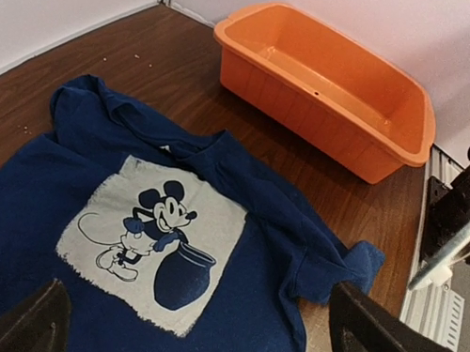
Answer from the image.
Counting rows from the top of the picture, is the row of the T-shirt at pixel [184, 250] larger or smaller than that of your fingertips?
smaller
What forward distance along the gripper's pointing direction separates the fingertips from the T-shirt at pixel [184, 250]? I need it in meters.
around 0.189 m
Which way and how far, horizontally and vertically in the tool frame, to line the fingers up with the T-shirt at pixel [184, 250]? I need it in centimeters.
left by 1.6 cm and down by 16.0 cm
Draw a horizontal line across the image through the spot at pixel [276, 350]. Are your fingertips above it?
yes
